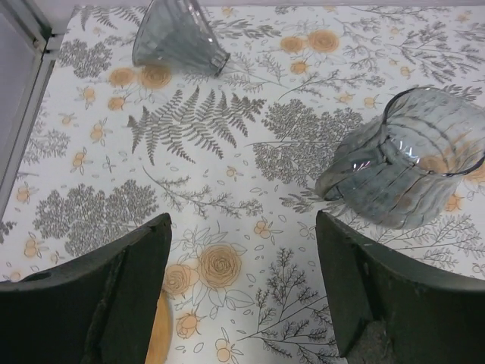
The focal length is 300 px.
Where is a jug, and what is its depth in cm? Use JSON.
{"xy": [396, 170], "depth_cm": 21.8}
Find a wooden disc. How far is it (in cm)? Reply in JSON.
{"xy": [161, 339], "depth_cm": 23.6}
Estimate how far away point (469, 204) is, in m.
0.291
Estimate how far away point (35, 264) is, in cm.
27.1
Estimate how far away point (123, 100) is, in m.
0.344
